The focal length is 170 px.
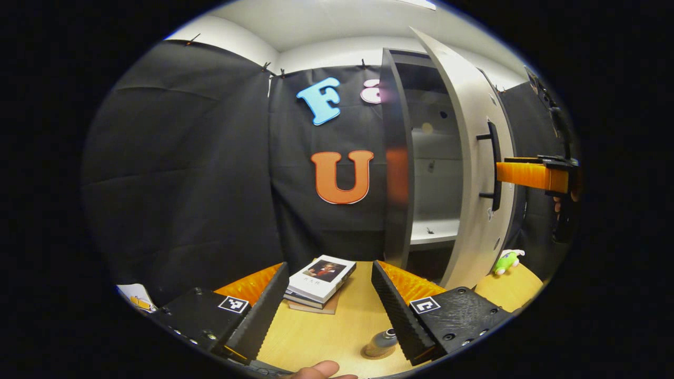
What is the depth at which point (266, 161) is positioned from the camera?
0.82 metres

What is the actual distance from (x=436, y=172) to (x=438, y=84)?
1.400 ft

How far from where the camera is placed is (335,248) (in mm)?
858

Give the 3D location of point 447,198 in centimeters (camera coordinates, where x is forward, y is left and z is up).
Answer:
(58.9, -47.0, -3.8)

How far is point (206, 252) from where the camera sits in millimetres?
539

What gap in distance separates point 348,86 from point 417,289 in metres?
1.06

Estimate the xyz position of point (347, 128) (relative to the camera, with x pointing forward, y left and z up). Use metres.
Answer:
(0.824, -0.066, 0.368)

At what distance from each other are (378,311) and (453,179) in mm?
644

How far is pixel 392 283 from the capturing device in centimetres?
10.3

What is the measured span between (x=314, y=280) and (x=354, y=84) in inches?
43.85

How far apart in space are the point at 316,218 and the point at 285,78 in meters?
1.04

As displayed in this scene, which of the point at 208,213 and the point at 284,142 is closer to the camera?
the point at 208,213

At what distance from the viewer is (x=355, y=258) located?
84.8cm

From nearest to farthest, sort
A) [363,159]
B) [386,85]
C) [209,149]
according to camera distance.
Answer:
[386,85] < [209,149] < [363,159]

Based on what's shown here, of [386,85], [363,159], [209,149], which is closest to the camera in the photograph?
[386,85]

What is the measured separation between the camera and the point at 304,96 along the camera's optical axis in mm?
839

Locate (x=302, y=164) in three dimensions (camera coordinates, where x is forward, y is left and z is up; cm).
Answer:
(86.0, 17.1, 15.6)

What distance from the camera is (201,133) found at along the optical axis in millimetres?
506

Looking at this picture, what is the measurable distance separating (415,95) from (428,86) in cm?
8.2

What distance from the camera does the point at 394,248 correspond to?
17.91 inches

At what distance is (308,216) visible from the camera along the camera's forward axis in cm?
86.7
